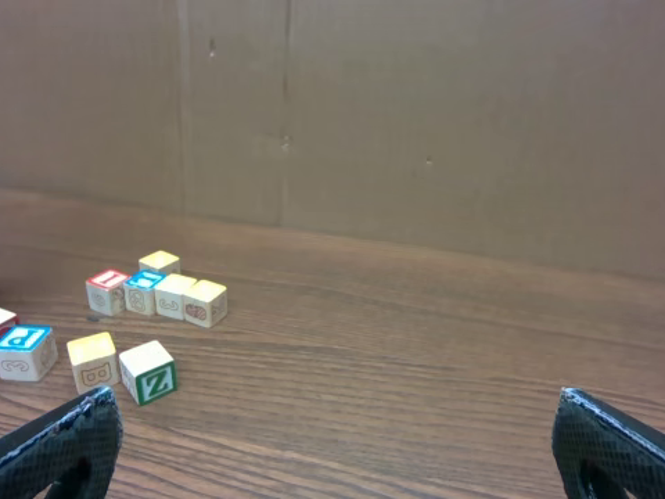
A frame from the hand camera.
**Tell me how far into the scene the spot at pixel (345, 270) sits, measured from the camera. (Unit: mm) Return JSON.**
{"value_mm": 546}

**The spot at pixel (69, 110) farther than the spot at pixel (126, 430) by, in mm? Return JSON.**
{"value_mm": 329}

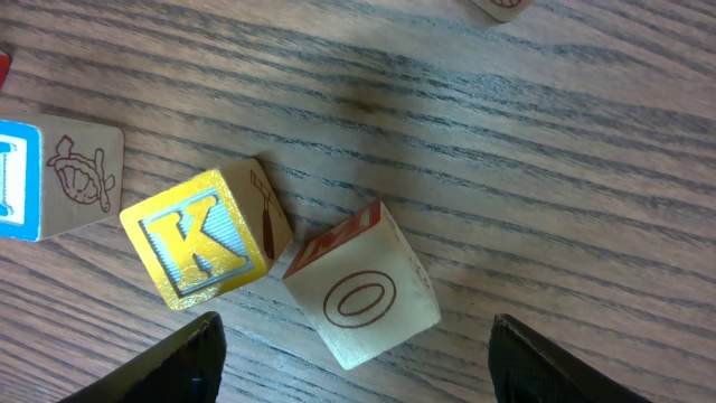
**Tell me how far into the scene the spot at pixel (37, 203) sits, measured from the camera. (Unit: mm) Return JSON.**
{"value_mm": 90}

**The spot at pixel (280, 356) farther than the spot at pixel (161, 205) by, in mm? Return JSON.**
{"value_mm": 39}

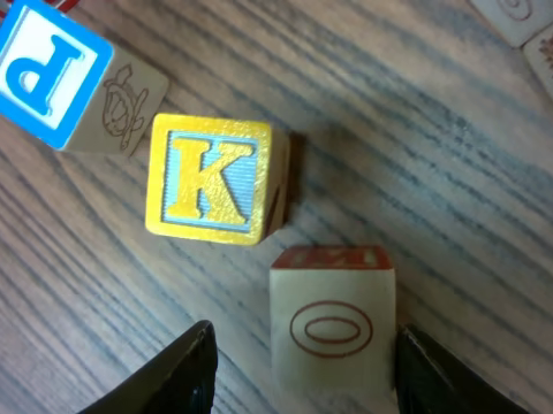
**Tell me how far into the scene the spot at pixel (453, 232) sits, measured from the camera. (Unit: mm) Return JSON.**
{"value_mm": 109}

